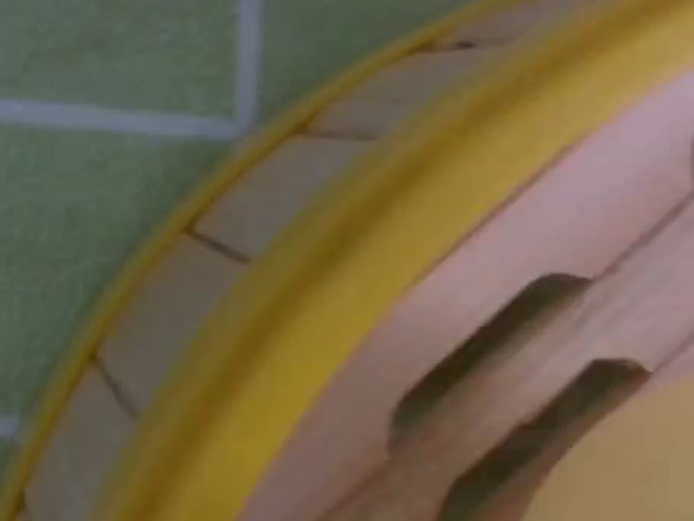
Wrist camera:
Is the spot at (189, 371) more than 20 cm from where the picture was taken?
No
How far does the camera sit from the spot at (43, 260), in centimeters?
Roughly 15.5 cm.
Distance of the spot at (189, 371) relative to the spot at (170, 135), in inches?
Looks like 2.3 in.
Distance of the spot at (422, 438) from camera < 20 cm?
Yes
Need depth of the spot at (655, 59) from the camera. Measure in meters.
It's roughly 0.112 m from the lens.
